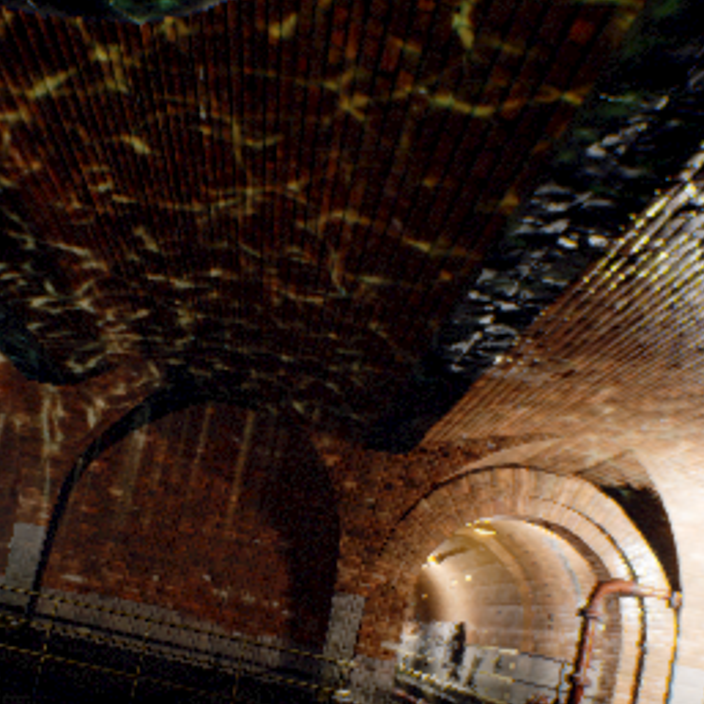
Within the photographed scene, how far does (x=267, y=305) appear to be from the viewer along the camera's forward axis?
9.19 m

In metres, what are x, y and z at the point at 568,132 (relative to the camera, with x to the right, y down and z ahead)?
(1.03, -1.03, 4.96)

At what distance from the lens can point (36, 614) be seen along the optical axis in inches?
490

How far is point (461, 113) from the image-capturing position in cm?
529

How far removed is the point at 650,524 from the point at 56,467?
8881mm

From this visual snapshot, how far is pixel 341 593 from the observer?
12.9 m

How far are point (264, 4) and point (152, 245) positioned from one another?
142 inches

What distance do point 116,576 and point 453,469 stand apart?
5276 millimetres

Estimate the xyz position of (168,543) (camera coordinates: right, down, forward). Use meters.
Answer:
(-2.84, 2.96, 13.01)

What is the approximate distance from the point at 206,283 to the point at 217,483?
5.22 m

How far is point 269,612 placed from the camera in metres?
12.9

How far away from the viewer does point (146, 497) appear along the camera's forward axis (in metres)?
13.2

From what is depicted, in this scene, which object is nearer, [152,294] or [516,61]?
[516,61]

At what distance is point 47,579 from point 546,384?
7870 millimetres

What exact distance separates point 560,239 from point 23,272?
5.40m

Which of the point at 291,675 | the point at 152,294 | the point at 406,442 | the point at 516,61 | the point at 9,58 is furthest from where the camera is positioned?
the point at 291,675

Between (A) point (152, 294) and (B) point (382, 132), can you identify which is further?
(A) point (152, 294)

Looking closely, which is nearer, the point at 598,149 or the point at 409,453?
the point at 598,149

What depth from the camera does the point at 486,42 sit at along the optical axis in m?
4.74

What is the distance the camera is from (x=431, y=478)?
1287cm

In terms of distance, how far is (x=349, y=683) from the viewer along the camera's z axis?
12599 mm

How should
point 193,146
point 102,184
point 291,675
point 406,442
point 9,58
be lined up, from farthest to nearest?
point 291,675 → point 406,442 → point 102,184 → point 193,146 → point 9,58

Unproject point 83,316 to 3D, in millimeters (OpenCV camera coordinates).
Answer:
(-3151, -401, 10103)
